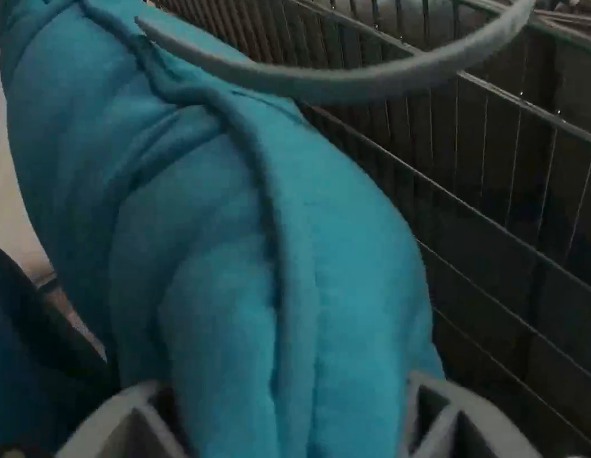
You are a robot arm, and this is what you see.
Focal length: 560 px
### Tell me the distance from the camera to point (456, 237).
37.4 cm

### Tell me how far it is between point (478, 376) and point (315, 49).
30.7 cm

### How much farther off is point (478, 376) than point (379, 449)?
38.9 cm

